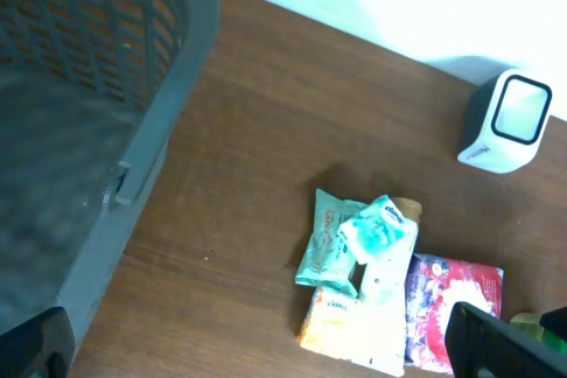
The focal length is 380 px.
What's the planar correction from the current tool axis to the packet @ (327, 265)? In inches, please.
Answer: Right: 3.1 inches, down: 8.3 inches
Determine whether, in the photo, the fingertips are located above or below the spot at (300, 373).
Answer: Above
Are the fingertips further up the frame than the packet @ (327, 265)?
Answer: No
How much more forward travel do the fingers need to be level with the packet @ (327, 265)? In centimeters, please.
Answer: 30.3 centimeters
